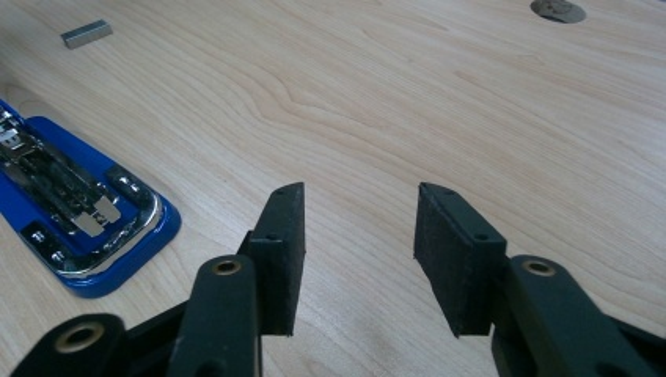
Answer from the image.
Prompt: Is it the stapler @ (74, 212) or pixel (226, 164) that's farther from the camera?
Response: pixel (226, 164)

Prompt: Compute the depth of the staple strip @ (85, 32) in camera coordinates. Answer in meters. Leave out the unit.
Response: 0.279

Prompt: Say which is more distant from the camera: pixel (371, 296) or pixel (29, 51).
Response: pixel (29, 51)

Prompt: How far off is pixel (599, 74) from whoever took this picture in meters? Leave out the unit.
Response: 0.259

